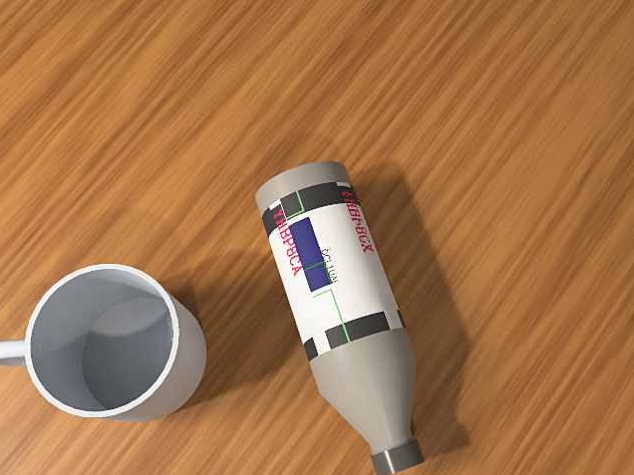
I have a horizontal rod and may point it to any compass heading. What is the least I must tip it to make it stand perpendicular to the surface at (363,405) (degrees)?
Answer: 54°
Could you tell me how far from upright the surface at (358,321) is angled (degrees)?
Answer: 85°
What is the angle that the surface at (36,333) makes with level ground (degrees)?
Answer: 89°
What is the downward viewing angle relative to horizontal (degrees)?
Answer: 73°
